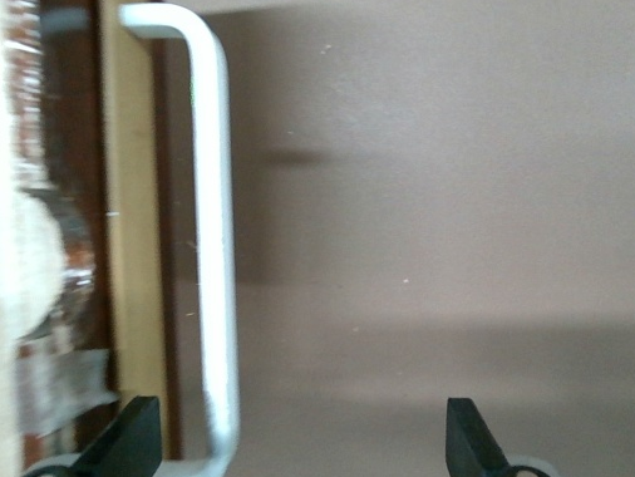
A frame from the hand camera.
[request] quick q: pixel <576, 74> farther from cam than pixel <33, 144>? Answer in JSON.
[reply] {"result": true}
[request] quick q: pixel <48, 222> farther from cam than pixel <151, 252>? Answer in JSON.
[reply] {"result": false}
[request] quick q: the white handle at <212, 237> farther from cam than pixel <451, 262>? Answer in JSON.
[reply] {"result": false}
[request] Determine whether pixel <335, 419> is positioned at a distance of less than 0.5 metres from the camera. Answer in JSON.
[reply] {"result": true}
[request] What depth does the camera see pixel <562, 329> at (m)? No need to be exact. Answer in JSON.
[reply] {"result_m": 0.28}
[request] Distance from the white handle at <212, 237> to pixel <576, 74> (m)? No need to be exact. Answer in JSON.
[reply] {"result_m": 0.23}
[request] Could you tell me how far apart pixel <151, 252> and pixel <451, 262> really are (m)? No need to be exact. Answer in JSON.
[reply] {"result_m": 0.18}
